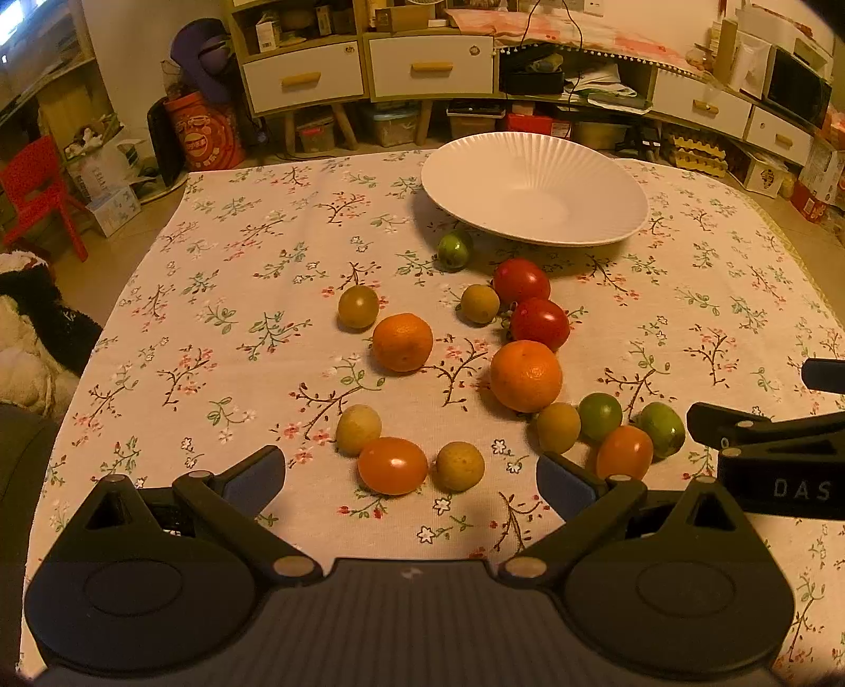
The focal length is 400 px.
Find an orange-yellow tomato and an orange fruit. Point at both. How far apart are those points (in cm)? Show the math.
Orange-yellow tomato: at (391, 466), depth ≈ 19.2 cm
Orange fruit: at (526, 378), depth ≈ 20.7 cm
Offset in the image plane ≈ 8.4 cm
Depth offset = 20.7 − 19.2 = 1.5 cm
Distance = √(offset in the image plane² + depth offset²) = √(8.4² + 1.5²) = 8.5 cm
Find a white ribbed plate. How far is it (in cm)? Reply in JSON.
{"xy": [523, 187], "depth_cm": 36.1}
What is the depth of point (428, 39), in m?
0.838
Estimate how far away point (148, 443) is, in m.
0.229
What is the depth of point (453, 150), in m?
0.356
